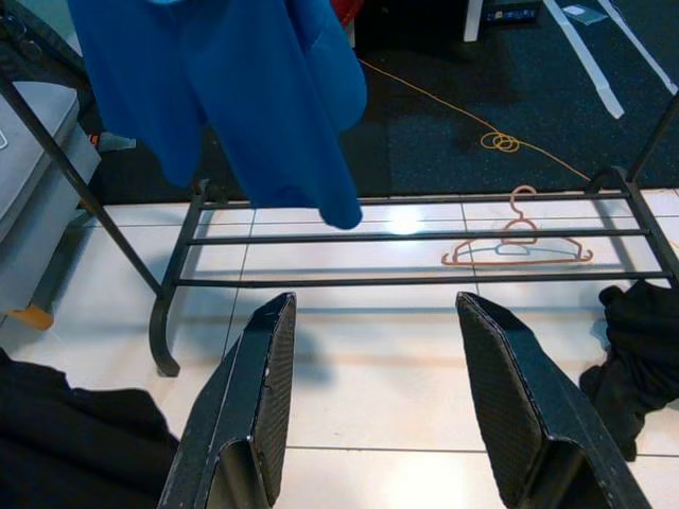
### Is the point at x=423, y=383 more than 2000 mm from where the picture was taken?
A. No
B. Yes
A

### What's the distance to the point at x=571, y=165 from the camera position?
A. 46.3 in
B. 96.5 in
A

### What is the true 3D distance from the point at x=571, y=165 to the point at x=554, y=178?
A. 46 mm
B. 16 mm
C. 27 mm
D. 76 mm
D

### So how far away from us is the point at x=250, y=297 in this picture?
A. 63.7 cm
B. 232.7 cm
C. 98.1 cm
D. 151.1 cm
C

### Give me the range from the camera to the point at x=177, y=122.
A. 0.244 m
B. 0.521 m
B

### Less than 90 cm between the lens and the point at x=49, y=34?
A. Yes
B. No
B

